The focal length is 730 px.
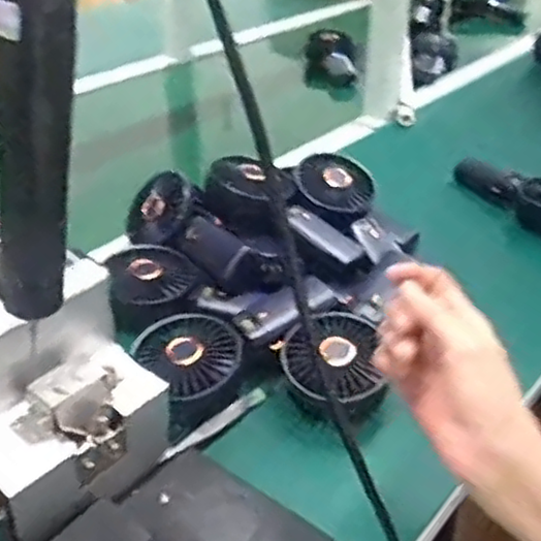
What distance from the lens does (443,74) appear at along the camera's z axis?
3.737 feet

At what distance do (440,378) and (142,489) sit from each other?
226mm

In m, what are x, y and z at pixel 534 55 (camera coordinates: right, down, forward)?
(0.429, -0.350, 1.154)

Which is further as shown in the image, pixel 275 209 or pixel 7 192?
pixel 275 209

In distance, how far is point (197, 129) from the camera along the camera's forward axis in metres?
1.350

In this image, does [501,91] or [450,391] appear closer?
[450,391]

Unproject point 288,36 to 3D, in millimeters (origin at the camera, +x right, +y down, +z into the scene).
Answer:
(43, -556, 1694)

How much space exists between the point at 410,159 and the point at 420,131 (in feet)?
0.195

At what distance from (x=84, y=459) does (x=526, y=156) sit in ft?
3.469

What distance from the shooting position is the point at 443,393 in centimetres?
44.4

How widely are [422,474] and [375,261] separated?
0.211 meters

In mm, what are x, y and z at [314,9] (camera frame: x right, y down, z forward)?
(100, -595, 1621)

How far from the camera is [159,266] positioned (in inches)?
26.48

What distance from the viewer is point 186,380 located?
23.69 inches

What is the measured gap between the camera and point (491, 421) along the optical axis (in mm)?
427

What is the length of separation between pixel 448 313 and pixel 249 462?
26.8cm

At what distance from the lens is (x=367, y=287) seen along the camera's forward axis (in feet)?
2.294

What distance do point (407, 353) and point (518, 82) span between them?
2.923 ft

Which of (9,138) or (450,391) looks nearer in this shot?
(9,138)

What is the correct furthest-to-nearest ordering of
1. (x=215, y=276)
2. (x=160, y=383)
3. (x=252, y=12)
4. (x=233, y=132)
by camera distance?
(x=252, y=12) → (x=233, y=132) → (x=215, y=276) → (x=160, y=383)

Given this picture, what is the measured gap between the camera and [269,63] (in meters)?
1.805

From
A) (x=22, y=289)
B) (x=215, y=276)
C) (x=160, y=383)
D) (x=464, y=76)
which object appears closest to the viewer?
(x=22, y=289)

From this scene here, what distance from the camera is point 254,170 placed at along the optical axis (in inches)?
28.67
